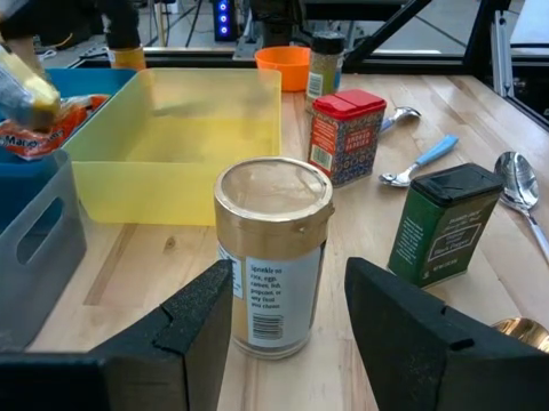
The green tin at (452, 199) right of the gripper?
A. Yes B. No
-> A
How far must the fingertips go to be at the red paprika tin at (348, 110)?
A. 14.8 centimeters B. 8.3 centimeters C. 26.5 centimeters
-> C
Report the depth value at the tan-lidded jar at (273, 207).
A. 17.3 centimeters B. 35.4 centimeters
-> A
Forward distance along the gripper's axis, fingertips to the green tin at (452, 199)?
A. 6.5 centimeters B. 11.8 centimeters C. 21.2 centimeters
-> B
side-to-side offset of the tan-lidded jar from fingertips
-> left by 0.2 centimeters
